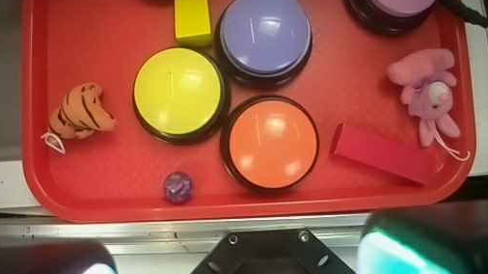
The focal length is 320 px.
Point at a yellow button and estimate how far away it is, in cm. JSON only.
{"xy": [179, 90], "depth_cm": 25.4}
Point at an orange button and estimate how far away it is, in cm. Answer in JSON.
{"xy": [270, 143], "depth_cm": 25.4}
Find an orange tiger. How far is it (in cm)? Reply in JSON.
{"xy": [81, 110], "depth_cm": 24.6}
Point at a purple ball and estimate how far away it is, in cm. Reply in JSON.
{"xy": [178, 186], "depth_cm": 26.9}
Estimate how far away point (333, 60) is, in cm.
28.4
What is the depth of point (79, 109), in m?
0.25
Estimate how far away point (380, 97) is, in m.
0.28
